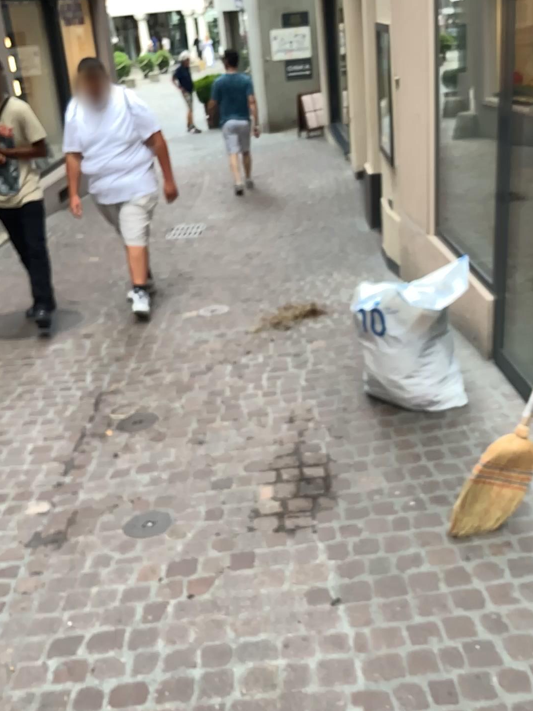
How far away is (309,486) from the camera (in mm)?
3090

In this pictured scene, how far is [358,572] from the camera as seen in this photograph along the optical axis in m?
2.55

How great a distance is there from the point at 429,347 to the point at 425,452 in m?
0.49

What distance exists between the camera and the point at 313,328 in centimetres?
477

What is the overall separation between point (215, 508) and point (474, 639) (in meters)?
1.16

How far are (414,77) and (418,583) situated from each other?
3260 millimetres

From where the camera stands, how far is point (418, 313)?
11.0 feet

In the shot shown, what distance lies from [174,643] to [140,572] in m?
0.41

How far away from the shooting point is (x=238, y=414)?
149 inches

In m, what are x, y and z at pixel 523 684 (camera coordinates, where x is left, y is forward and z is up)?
(-0.66, 2.02, -0.84)

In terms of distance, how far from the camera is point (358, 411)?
3629 millimetres

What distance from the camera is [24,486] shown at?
3.39 m

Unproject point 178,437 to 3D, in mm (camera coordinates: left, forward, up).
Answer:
(399, 3660, -371)

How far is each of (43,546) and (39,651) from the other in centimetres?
59

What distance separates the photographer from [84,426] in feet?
12.8

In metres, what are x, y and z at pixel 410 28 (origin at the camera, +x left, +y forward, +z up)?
(-0.83, 4.70, 1.89)

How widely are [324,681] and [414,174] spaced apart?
3.42m

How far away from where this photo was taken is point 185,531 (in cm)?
291
